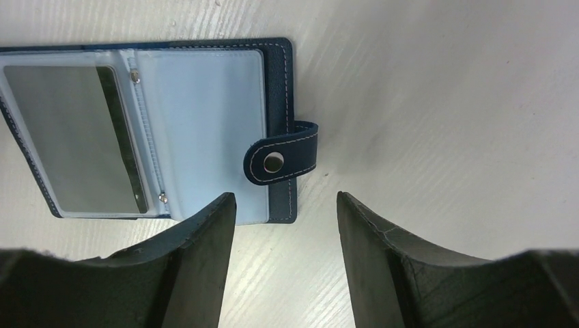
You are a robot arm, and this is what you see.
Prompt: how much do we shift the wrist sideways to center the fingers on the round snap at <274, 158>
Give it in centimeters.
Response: Left: 0.4 cm.

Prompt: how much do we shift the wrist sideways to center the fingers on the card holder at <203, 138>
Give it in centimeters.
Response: Left: 4.4 cm.

